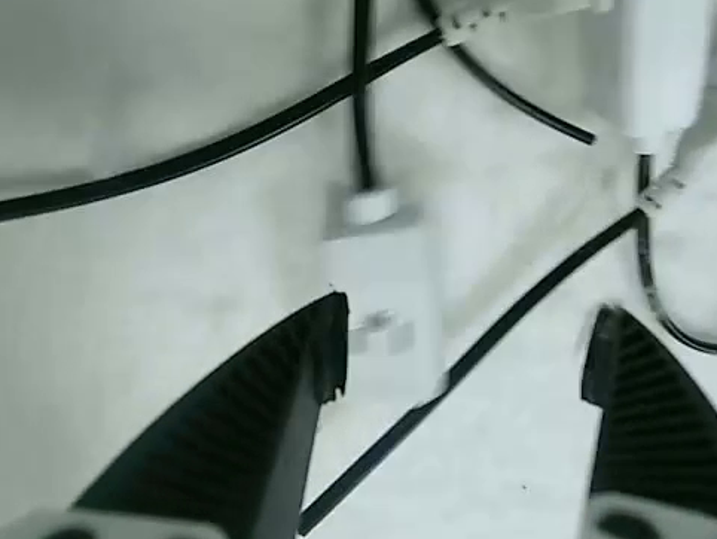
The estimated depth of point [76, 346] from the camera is 18.5 cm.
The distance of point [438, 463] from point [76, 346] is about 10.9 cm.
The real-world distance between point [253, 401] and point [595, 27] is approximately 12.4 cm.
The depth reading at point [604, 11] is 15.1 cm.
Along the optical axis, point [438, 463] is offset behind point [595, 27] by 4.8 cm.
